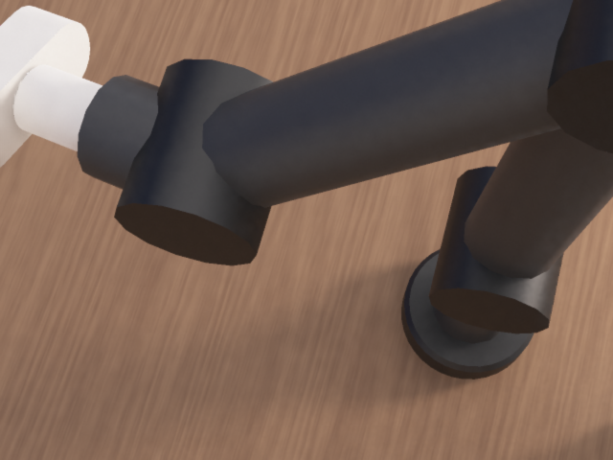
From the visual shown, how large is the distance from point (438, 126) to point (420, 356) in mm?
428

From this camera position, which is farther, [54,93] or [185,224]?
[54,93]

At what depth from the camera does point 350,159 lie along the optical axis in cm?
54.6

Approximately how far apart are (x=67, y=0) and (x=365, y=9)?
0.285 meters

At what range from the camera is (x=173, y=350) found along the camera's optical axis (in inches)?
36.12

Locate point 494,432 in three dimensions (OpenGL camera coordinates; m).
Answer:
(0.156, -0.168, -0.897)

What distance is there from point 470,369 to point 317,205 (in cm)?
20.1

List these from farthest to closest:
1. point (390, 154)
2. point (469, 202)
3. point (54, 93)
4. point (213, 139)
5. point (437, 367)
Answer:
point (437, 367)
point (469, 202)
point (54, 93)
point (213, 139)
point (390, 154)

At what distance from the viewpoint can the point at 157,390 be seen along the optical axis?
2.971ft

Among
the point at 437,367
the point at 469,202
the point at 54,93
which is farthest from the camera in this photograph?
the point at 437,367

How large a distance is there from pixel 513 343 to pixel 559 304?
7.5 centimetres

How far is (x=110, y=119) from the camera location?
620 mm

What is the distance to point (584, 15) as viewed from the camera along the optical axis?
17.53 inches

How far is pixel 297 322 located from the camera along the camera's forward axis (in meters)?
0.927

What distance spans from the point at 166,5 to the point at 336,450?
45.0cm

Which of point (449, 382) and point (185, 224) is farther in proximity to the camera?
point (449, 382)

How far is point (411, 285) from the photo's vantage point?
2.966ft

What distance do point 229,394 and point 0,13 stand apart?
16.86 inches

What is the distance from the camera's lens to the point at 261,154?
1.872 ft

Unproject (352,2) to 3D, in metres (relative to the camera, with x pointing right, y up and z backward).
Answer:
(0.044, 0.218, -1.036)

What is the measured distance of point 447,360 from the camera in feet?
2.892

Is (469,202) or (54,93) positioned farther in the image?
(469,202)

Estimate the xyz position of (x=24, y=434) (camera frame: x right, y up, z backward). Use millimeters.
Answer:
(-233, -169, -892)
